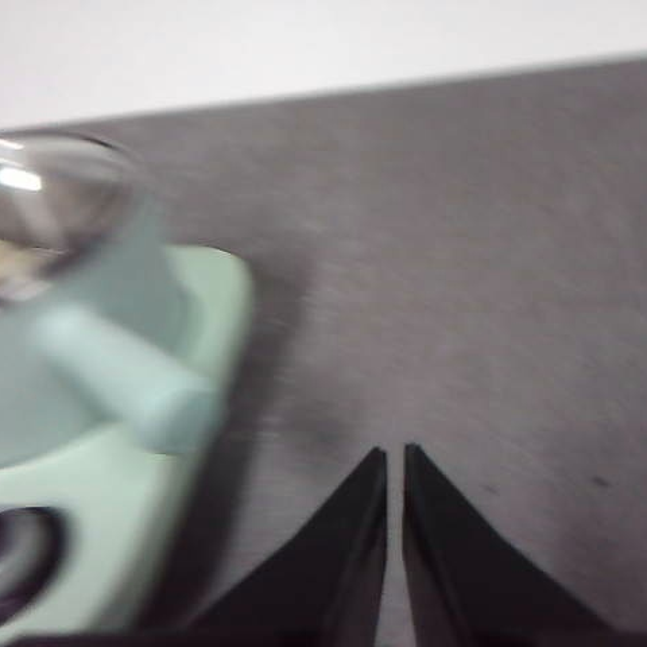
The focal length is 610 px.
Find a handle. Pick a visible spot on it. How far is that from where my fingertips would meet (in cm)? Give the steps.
Where the fingertips would meet: at (397, 467), depth: about 12.3 cm
Handle: at (170, 407), depth: about 20.7 cm
Forward = object depth - fingertip depth = 20.7 - 12.3 = 8.4 cm
Right of the fingertips: about -7.6 cm
Down from the fingertips: about 0.0 cm
Distance = sqrt(forward^2 + right^2 + down^2) = sqrt(8.4^2 + (-7.6)^2 + 0.0^2) = 11.3 cm
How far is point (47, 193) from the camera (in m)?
0.332
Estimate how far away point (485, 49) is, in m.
0.660
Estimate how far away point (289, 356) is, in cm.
38.5
